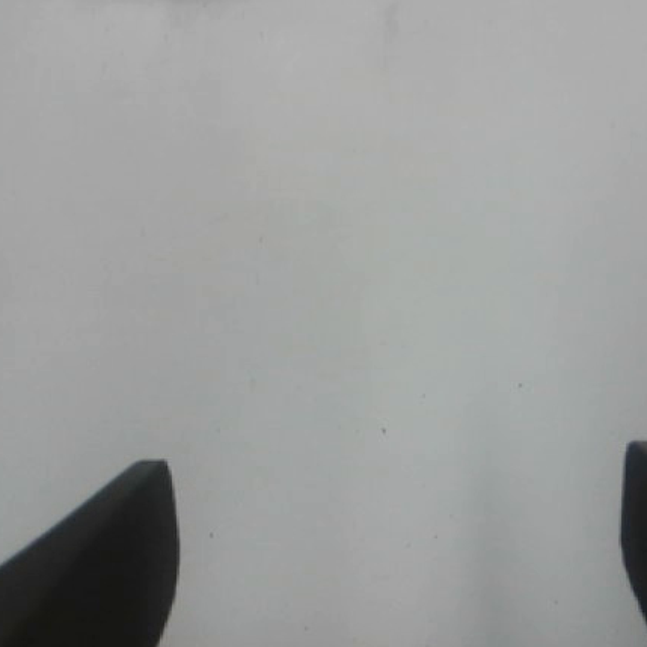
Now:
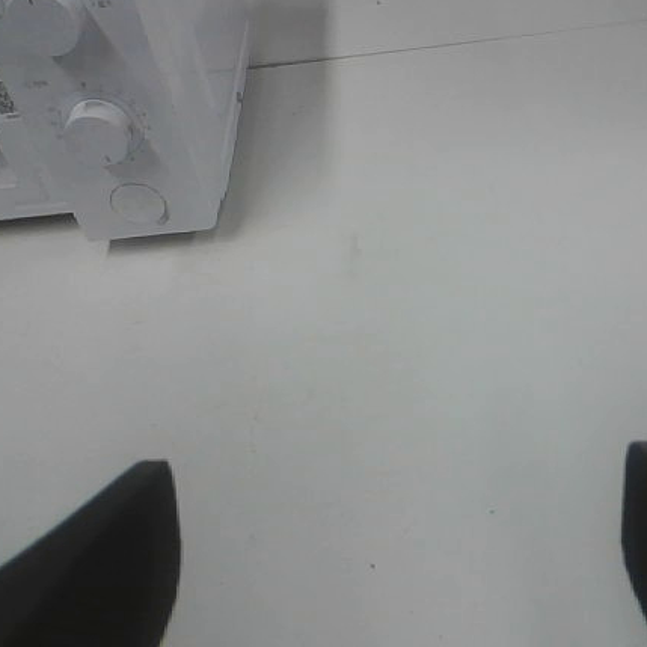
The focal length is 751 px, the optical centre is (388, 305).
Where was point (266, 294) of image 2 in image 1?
[278, 74]
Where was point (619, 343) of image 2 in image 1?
out of view
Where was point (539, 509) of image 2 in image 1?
[572, 387]
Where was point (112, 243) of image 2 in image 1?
out of view
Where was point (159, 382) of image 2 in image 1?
[146, 175]
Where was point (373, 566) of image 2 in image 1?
[382, 428]
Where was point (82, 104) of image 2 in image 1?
out of view
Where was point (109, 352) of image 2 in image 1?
[85, 126]
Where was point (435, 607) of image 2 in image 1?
[445, 481]
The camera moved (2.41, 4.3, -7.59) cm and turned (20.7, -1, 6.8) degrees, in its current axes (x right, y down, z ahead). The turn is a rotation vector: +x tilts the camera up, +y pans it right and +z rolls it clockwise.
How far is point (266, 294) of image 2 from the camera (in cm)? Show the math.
Same point in image 1: (278, 74)
Lens distortion: small
Without the rotation = (278, 74) rotated by (-20.7, 1, -6.8) degrees = (286, 365)
Parallax in y = 365 − 294 = 71 px
Pixels from centre = 365 − 305 = 60 px
Depth = (focal length × move down − pixels from centre × move ahead) ÷ parallax = (751 × 4.3 − 60 × (-7.59)) ÷ 71 = (3229.3 − (-455.4)) ÷ 71 = 3684.7 ÷ 71 = 51.9 cm
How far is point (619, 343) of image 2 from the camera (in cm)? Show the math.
Same point in image 1: out of view, so can't triangulate
Depth ≈ 45.6 cm
